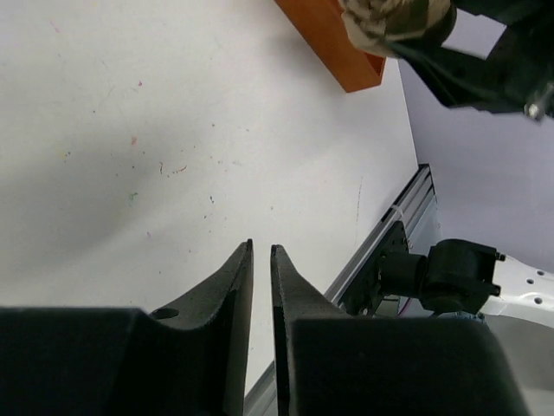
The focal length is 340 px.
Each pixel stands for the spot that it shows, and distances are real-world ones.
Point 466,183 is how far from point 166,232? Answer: approximately 61.5 cm
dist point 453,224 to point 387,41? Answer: approximately 60.2 cm
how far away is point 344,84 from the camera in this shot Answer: approximately 43.8 cm
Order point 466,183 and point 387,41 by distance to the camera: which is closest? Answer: point 387,41
